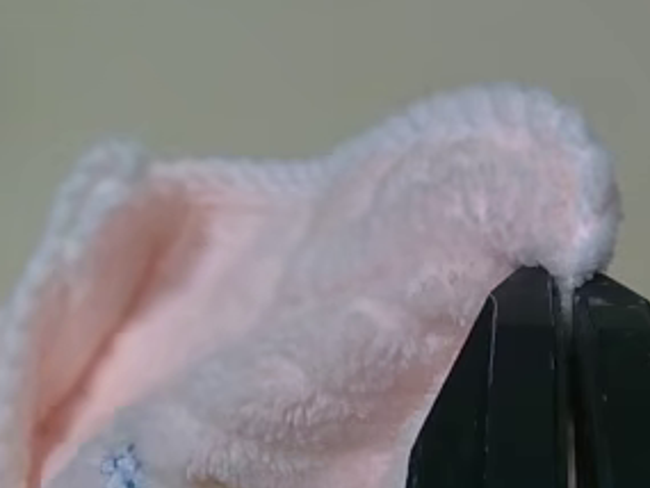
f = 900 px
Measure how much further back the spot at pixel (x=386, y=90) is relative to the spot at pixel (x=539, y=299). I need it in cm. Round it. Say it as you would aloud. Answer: twenty-nine centimetres
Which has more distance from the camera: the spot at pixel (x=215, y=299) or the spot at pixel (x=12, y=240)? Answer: the spot at pixel (x=12, y=240)
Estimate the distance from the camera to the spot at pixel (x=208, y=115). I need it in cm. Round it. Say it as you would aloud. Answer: thirty-eight centimetres
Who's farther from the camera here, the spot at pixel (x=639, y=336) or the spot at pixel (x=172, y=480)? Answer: the spot at pixel (x=172, y=480)
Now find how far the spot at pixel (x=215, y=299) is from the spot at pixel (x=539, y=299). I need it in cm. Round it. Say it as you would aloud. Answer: thirteen centimetres
